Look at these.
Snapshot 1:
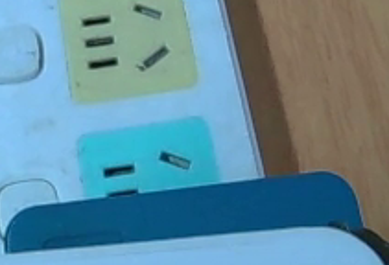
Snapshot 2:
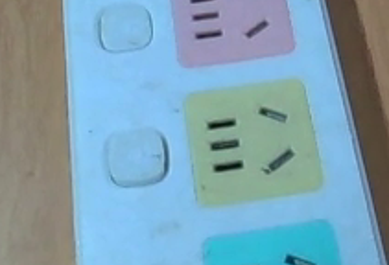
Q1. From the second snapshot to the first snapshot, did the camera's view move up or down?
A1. down

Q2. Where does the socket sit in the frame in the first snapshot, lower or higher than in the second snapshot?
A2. higher

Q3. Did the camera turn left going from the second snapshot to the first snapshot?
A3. no

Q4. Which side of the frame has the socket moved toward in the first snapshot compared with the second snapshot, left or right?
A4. left

